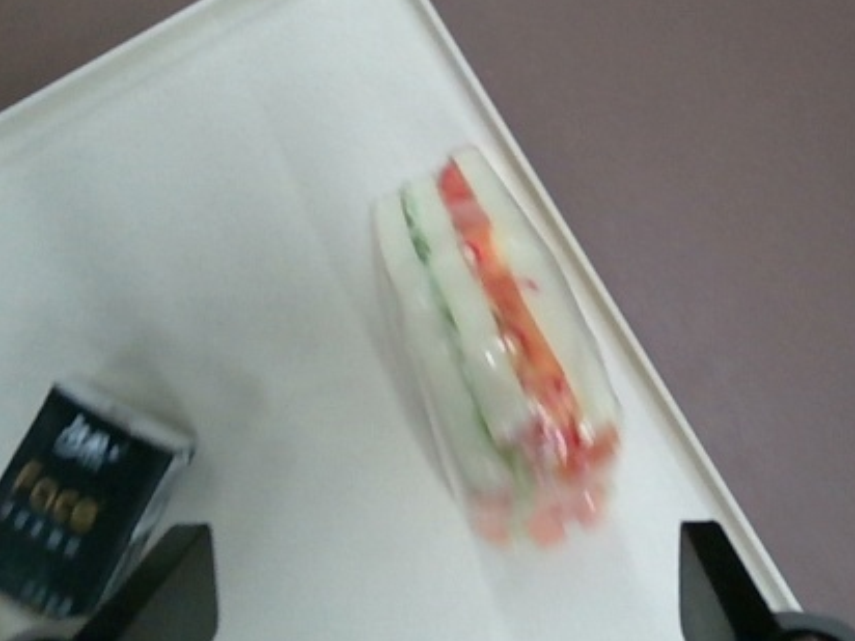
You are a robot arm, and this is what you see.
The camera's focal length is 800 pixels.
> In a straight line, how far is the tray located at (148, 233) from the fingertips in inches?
8.5 in
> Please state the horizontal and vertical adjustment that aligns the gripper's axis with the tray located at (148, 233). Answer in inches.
left by 5.2 in and up by 1.6 in
